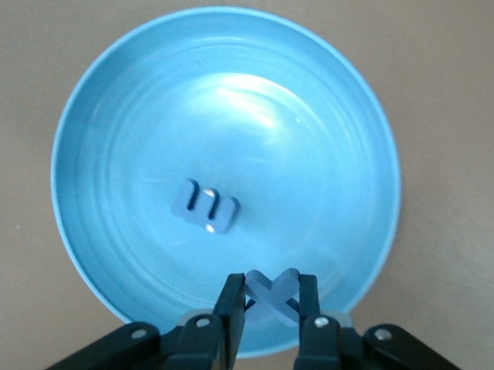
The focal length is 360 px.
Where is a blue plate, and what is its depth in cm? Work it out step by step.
Pixel: (229, 99)
Opposite edges: (52, 185), (394, 145)
Apparent size = √((394 − 52)² + (185 − 145)²) = 344 px
True size ≈ 19.5 cm
Distance from the camera = focal length × true size / apparent size = 360 × 19.5 / 344 = 20.4 cm
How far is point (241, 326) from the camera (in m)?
0.149
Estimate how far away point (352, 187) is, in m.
0.211
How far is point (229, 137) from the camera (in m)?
0.218
